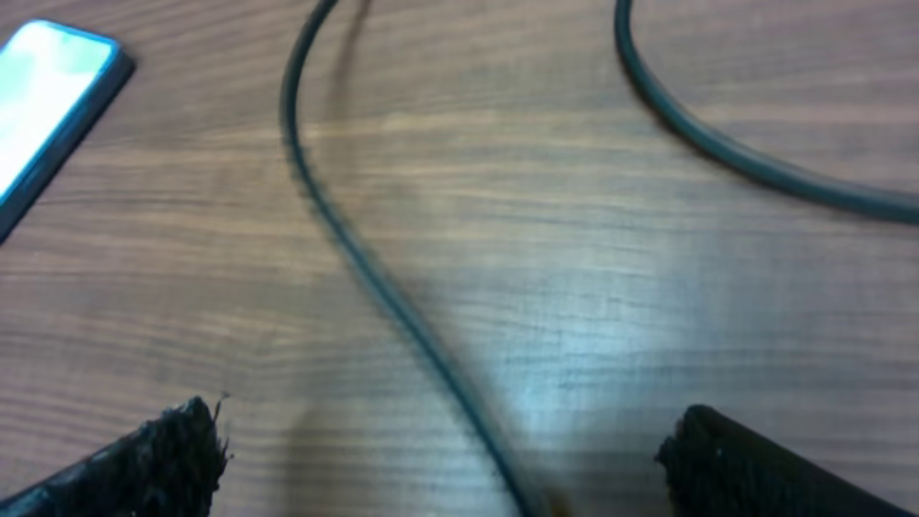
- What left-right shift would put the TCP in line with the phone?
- 16.7 cm left
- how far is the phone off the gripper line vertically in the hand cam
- 6.4 cm up
